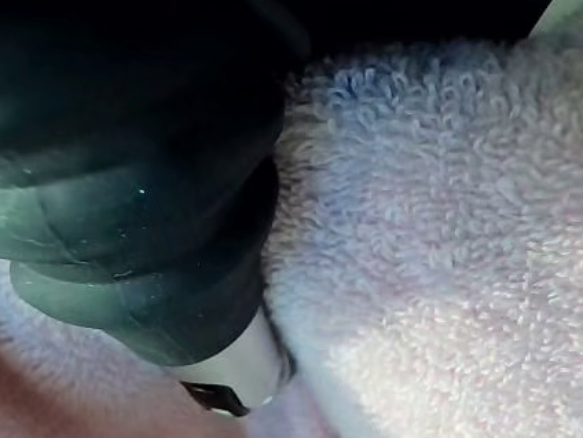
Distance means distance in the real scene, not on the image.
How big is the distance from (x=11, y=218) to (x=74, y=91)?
0.025m

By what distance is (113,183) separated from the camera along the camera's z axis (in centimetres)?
6.4

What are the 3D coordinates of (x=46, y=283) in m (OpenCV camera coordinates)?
(-0.038, 0.010, 0.066)

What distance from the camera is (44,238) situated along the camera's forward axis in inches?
2.60

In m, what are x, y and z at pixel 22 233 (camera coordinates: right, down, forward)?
(-0.041, 0.002, 0.066)

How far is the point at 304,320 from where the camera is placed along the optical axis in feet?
0.253

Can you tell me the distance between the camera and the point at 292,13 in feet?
0.236

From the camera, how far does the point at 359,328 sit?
2.89 inches

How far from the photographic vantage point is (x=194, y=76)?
65mm

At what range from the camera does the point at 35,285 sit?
6.6 cm

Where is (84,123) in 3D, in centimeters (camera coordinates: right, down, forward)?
(-2.7, -1.2, 5.8)

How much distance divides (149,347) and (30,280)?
0.068ft

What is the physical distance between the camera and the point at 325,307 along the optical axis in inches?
2.94

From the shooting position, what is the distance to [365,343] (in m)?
0.074
